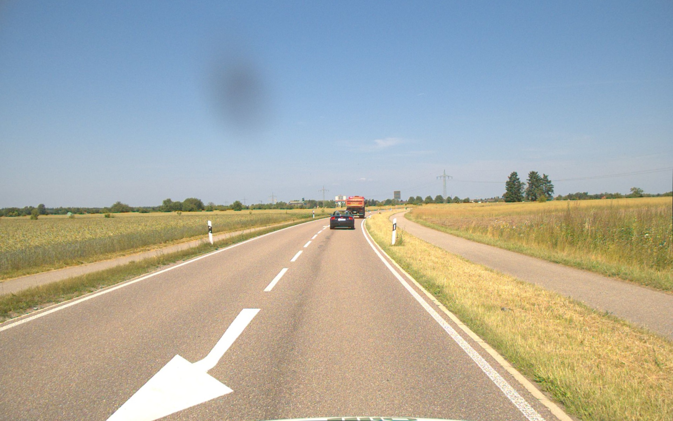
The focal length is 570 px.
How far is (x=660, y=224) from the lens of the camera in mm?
19790

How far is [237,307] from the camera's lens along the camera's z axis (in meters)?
8.66

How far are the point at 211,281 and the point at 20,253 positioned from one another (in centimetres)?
1300

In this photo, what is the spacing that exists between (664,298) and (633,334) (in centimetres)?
482

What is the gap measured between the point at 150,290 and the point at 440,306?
17.5 ft

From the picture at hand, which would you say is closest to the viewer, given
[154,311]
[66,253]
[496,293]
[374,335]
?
[374,335]

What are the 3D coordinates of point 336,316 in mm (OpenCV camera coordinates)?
(-80, 1473, 8026)

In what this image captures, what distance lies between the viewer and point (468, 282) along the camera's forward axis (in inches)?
440

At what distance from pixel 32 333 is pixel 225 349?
2.64 meters

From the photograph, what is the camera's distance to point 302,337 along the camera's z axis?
6.77 m

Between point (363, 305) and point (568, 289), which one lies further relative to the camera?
point (568, 289)

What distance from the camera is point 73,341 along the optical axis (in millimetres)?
6371

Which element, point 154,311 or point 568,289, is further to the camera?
point 568,289

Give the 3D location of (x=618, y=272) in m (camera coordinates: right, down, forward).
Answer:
(7.33, 1.64, 15.00)

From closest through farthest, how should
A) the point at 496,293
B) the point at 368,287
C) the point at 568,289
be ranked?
the point at 496,293
the point at 368,287
the point at 568,289

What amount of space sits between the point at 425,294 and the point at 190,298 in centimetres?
410

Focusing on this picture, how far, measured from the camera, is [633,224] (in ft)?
72.0

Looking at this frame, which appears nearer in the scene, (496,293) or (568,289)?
(496,293)

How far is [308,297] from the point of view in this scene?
9.73 metres

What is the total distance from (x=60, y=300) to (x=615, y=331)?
28.5 feet

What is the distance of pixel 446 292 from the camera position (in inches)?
397

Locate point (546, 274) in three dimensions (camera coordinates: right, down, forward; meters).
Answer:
(5.70, 1.77, 15.73)

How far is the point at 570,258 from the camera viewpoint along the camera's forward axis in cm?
1831
